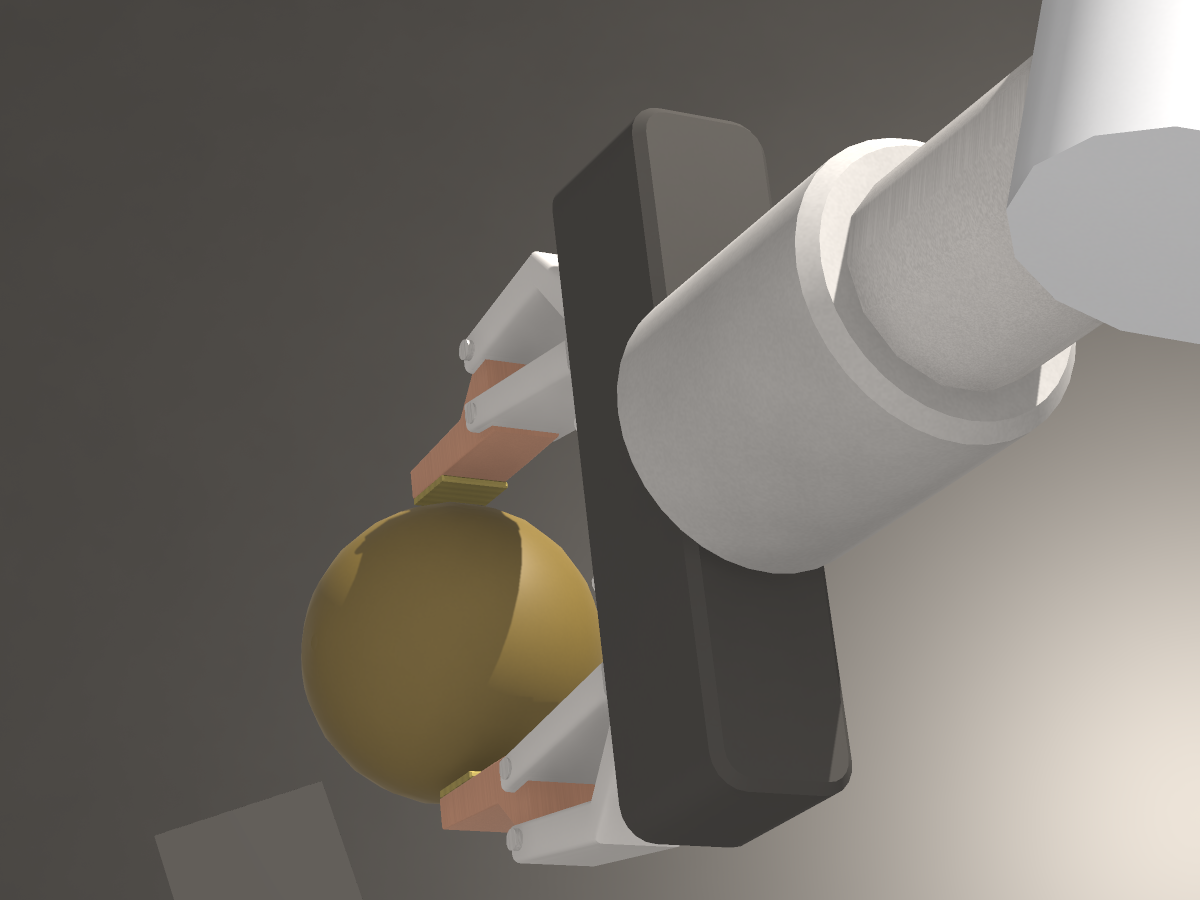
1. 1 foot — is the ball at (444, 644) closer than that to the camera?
No.
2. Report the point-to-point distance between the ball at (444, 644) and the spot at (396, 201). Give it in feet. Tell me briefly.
Close to 4.7 feet.
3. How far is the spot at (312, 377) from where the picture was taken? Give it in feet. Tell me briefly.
About 6.5 feet from the camera.
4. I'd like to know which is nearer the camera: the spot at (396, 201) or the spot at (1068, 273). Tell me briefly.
Closer: the spot at (1068, 273)
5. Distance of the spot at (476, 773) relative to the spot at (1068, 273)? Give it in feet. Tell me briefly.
Around 0.7 feet.
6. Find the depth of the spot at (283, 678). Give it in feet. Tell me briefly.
About 6.1 feet from the camera.
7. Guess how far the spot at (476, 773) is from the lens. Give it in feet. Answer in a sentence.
I'd say 2.1 feet.
